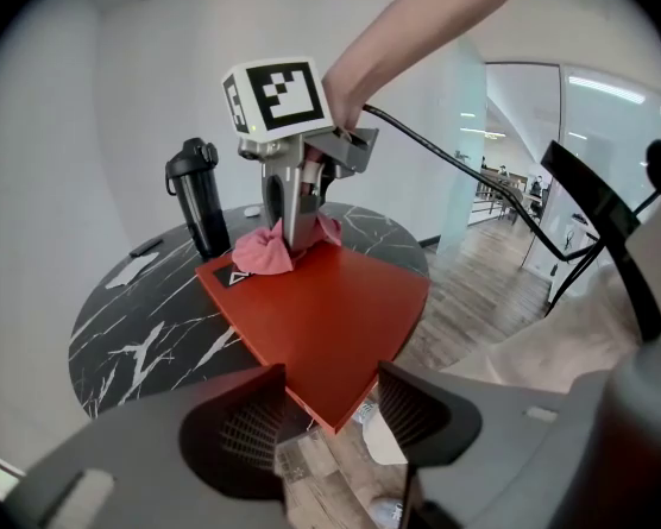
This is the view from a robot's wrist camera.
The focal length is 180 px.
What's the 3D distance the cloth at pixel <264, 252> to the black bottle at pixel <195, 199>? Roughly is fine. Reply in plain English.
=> I'd say 21 cm.
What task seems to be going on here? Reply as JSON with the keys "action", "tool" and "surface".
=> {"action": "wiping", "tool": "pink cloth held by a gripper", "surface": "flat red-orange object"}
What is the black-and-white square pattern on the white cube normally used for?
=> It is a marker that lets a camera track the position and orientation of whatever it is attached to.
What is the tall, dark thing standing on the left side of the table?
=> A black bottle
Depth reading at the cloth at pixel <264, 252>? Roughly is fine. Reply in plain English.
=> Maybe 18 cm.
